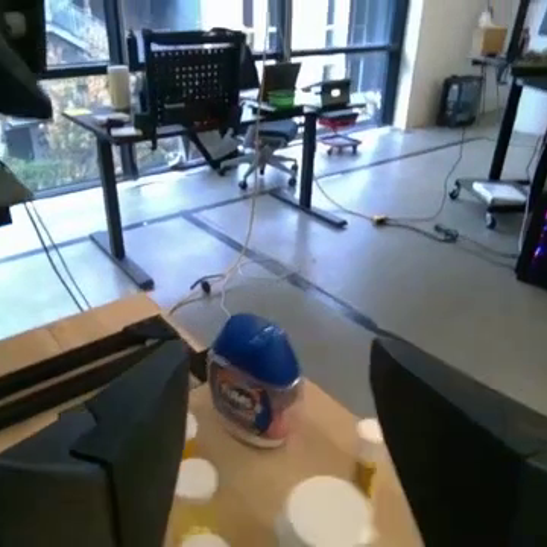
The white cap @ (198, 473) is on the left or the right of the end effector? left
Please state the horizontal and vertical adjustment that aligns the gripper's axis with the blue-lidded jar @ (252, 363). 0.1 in to the left and 4.5 in down
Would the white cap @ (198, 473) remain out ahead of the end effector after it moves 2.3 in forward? yes
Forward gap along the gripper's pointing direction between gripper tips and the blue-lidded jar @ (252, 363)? ~7.4 in
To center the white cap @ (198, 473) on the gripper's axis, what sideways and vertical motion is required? 1.3 in to the left and 5.6 in down
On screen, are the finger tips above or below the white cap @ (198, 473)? above
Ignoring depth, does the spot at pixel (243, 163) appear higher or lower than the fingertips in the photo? higher
